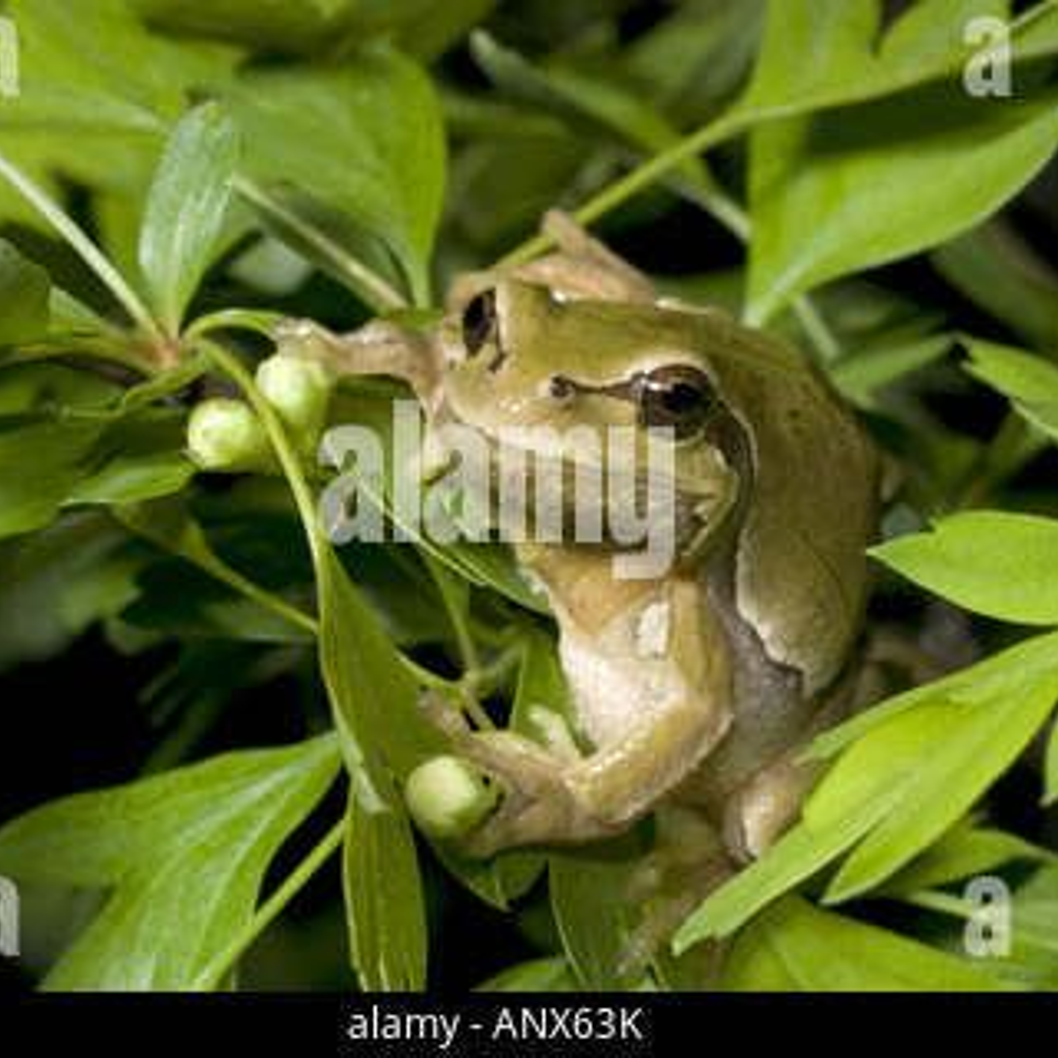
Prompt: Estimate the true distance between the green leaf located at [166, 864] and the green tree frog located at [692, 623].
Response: 0.033 metres

